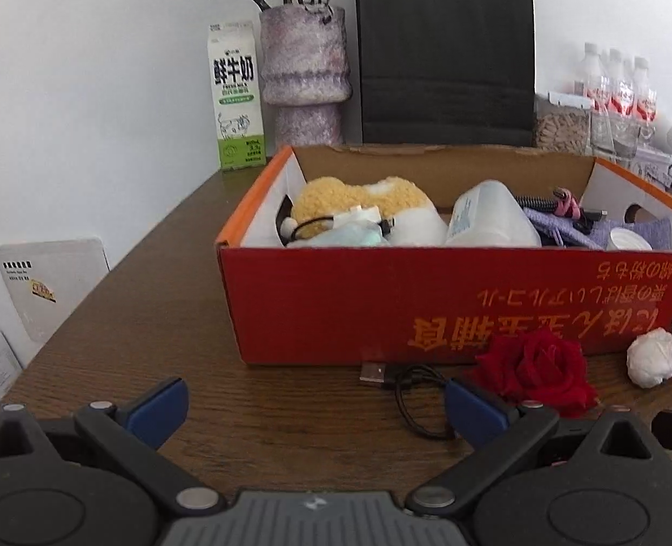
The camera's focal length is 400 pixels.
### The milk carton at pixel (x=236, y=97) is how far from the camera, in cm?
55.4 cm or so.

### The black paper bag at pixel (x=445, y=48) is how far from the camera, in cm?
49.2 cm or so.

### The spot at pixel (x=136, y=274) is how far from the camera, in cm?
31.2 cm or so.

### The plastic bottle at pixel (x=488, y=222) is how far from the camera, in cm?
19.6 cm or so.

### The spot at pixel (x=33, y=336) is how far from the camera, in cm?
96.7 cm or so.

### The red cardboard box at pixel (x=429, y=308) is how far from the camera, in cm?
18.3 cm or so.

